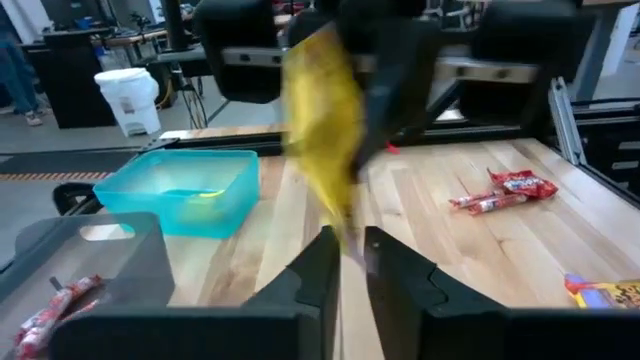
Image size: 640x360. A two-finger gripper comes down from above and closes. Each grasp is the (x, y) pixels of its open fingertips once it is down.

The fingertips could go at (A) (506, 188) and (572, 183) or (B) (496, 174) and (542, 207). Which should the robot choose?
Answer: B

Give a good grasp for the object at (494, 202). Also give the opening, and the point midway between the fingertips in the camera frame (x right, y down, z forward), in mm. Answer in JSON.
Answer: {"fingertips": [[487, 190], [561, 194]], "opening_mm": 89, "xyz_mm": [266, 13, 426]}

